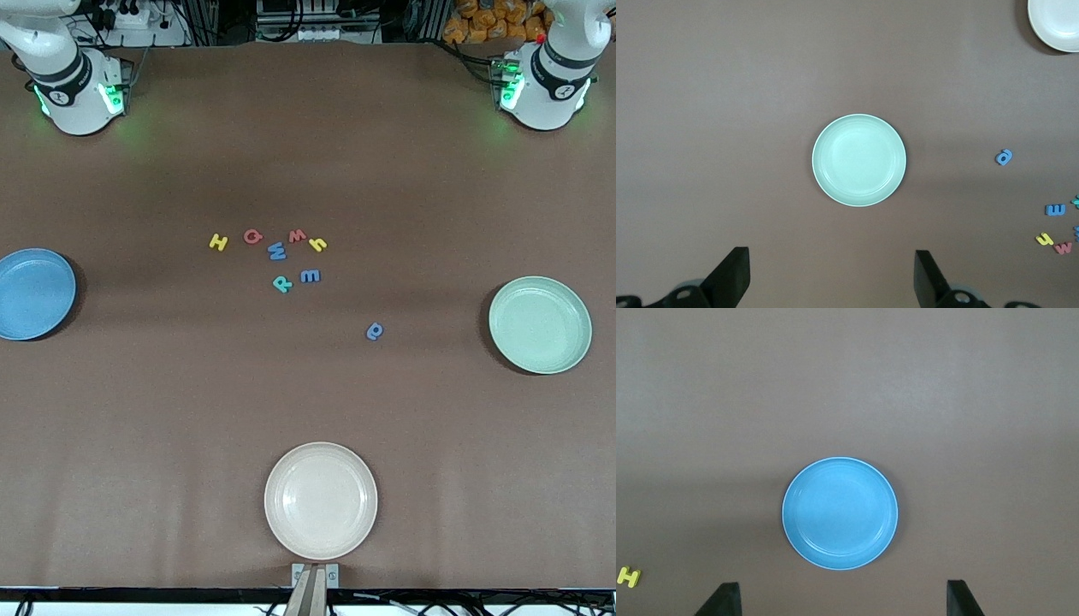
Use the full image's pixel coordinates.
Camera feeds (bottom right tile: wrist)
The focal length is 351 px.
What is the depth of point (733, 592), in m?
0.139
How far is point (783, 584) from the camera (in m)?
0.628
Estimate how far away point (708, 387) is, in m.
0.594
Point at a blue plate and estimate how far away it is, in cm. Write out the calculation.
Pixel: (839, 513)
Edges: (781, 514), (898, 514)
Apparent size = 898 - 781 = 117 px
True size: about 19.9 cm
Distance from the camera = focal length * true size / apparent size = 351 * 19.9 / 117 = 59.7 cm
